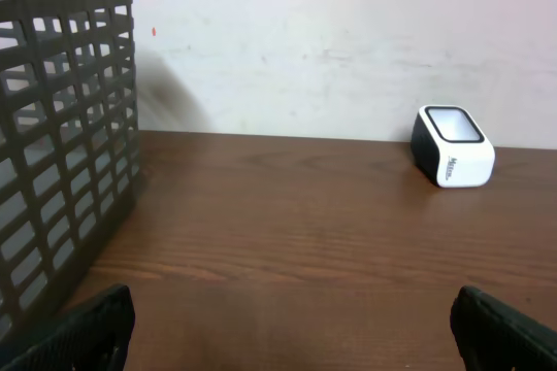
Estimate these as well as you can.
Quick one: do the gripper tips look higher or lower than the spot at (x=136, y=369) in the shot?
Higher.
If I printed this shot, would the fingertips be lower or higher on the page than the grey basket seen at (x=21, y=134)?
Lower.
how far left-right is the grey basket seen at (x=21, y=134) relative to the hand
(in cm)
Left 16.6 cm.
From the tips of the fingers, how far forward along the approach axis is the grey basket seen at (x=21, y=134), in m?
0.127 m.
